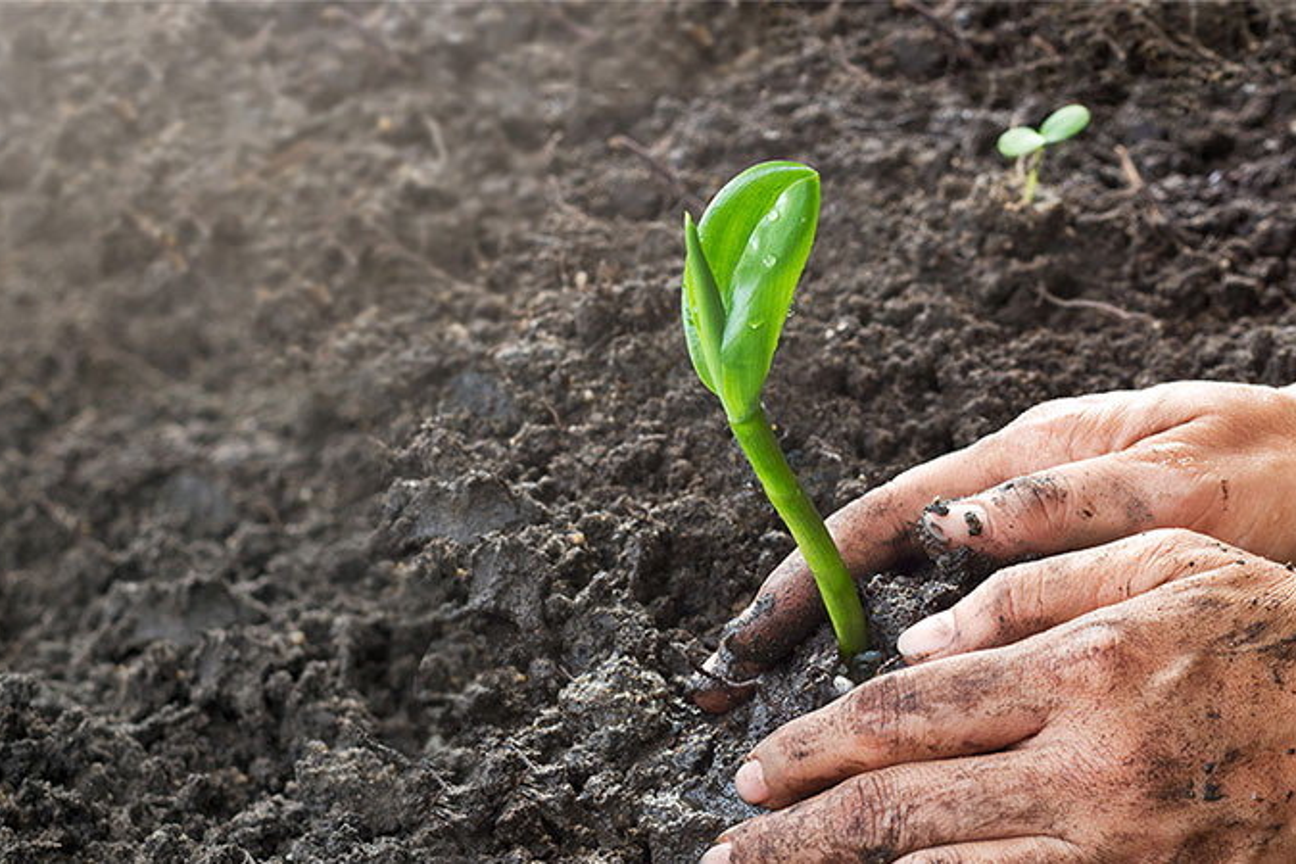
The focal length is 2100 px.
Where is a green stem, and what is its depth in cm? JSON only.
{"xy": [805, 530], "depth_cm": 50.1}
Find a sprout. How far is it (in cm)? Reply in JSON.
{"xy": [747, 335], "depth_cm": 46.9}
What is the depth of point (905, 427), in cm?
63.8
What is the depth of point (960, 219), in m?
0.714
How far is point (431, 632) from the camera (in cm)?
63.6
